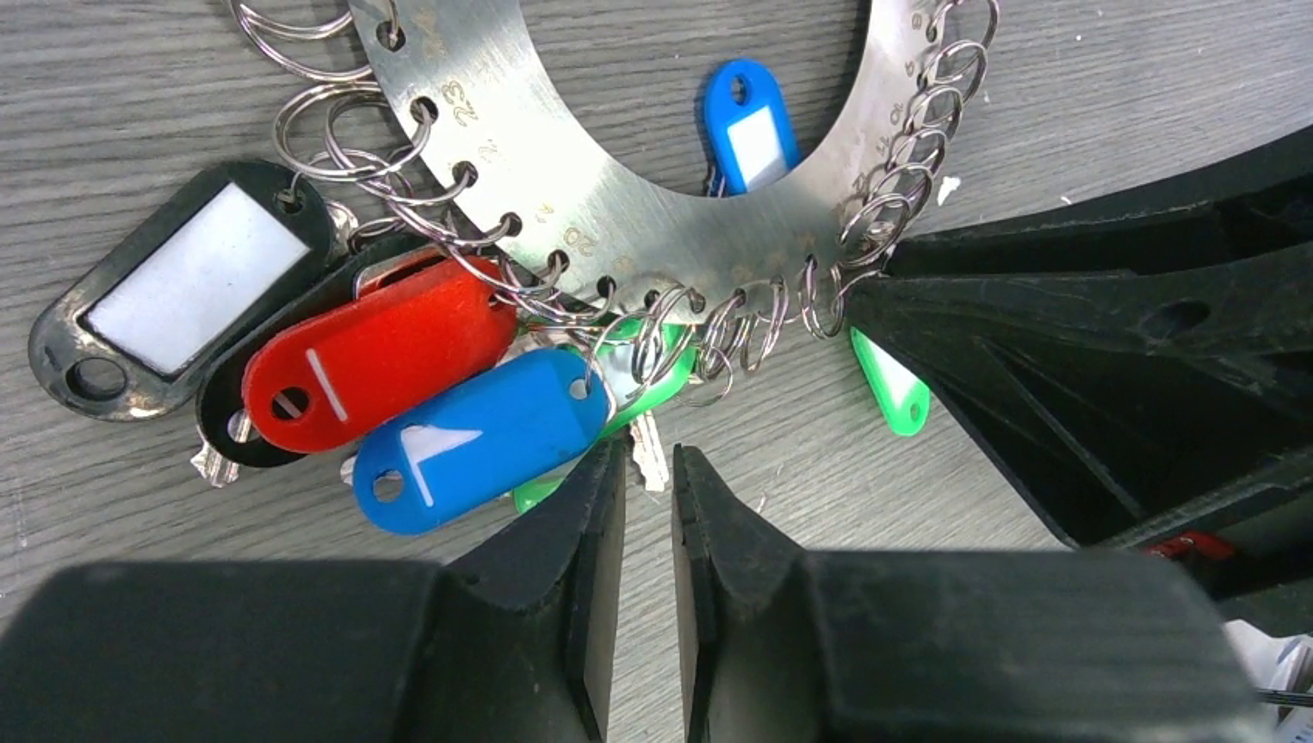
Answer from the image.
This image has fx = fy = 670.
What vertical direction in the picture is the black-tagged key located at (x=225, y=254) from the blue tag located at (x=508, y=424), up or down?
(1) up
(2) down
1
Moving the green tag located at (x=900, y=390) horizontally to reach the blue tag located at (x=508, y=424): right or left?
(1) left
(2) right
1
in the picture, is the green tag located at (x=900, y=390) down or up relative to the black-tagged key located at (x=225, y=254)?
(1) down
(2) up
1
